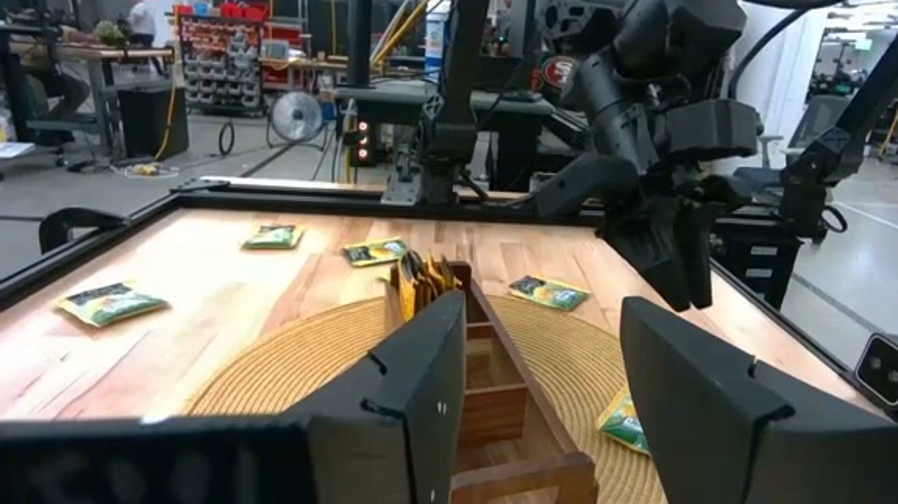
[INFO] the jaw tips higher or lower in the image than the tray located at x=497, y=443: higher
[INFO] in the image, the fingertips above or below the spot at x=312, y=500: above
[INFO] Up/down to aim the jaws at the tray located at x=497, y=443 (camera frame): down
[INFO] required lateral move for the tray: left
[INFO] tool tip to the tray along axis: 15.0 cm
